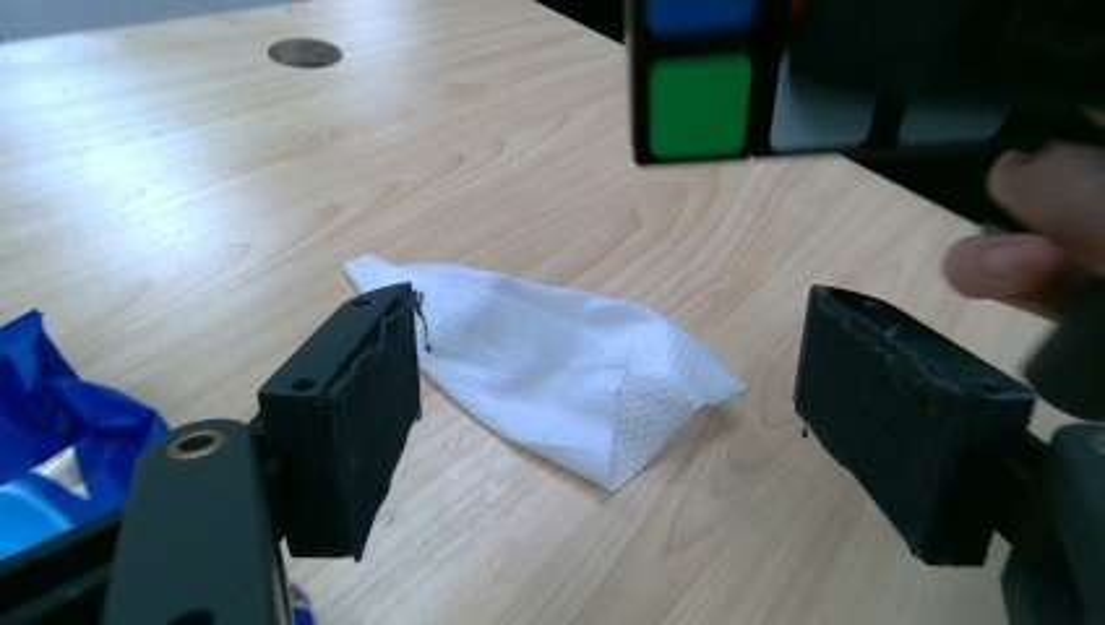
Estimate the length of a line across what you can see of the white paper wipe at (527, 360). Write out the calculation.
Physical size: about 6.3 cm
Endpoints: (493, 427), (563, 291)
Size in pixels = sqrt((563 - 493)^2 + (427 - 291)^2) = 153 px
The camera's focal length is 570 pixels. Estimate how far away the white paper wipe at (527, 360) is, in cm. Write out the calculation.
Depth = focal length * physical size / size in pixels = 570 * 6.3 / 153 = 23.5 cm
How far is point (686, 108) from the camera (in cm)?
8.3
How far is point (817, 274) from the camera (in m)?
0.321
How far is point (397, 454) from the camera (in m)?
0.092
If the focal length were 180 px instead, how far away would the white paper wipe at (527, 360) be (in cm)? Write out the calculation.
Depth = focal length * physical size / size in pixels = 180 * 6.3 / 153 = 7.4 cm
